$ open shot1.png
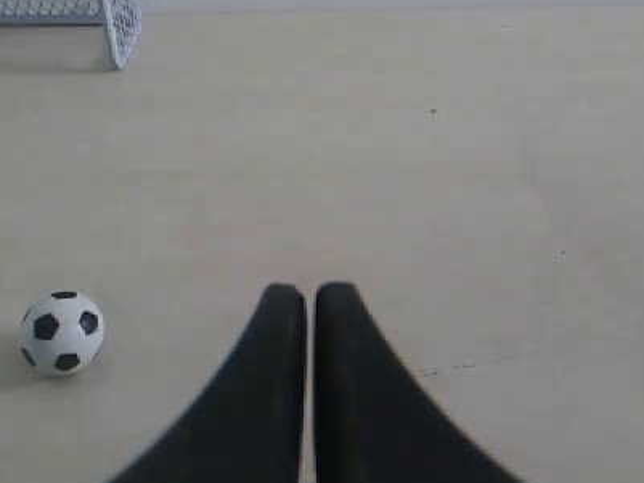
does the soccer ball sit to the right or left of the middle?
Left

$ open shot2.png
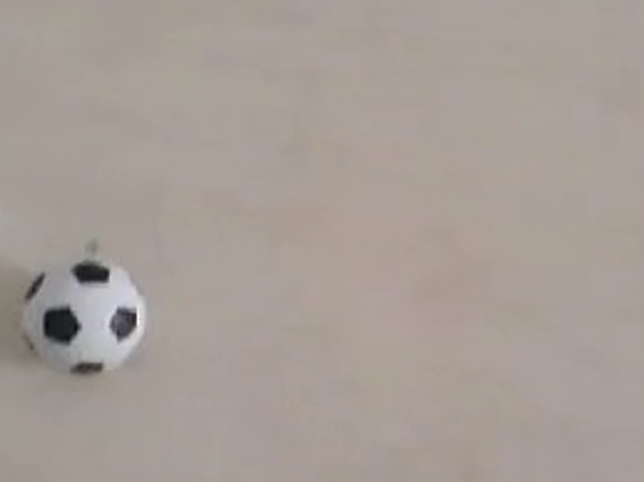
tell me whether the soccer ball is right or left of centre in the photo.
Left

